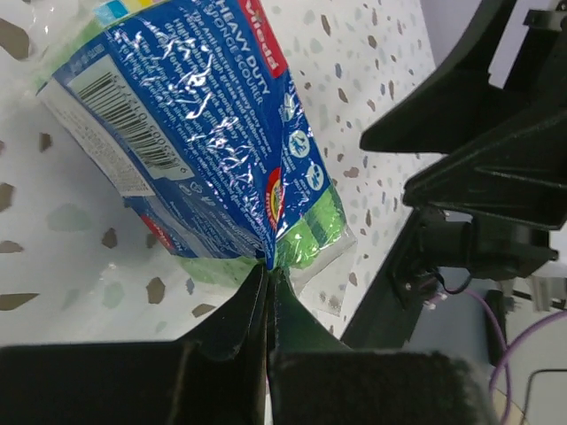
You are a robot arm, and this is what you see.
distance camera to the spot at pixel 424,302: 50.6 cm
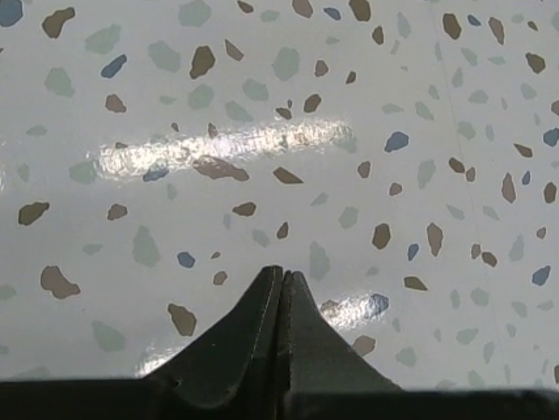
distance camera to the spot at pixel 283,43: 29.8 cm
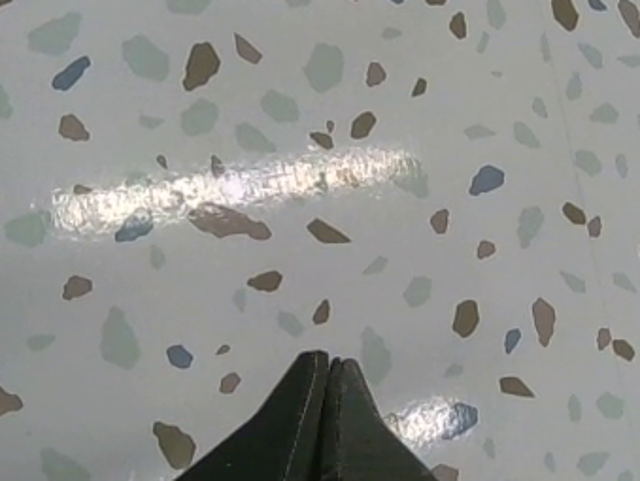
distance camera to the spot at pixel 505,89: 32.5 cm
